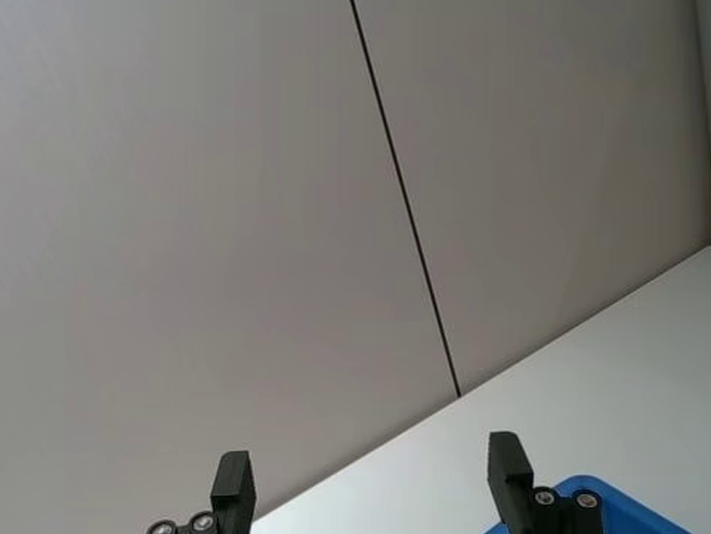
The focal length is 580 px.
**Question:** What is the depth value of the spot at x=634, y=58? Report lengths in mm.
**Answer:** approx. 652 millimeters

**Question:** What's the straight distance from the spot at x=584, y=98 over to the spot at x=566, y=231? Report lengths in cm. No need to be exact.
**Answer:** approx. 14 centimeters

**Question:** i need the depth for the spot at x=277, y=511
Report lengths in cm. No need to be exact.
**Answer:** approx. 51 centimeters

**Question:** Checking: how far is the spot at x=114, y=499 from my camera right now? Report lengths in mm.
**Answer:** approx. 457 millimeters

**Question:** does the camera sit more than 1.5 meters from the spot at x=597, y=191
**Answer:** no

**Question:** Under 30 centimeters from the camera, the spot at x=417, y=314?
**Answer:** no

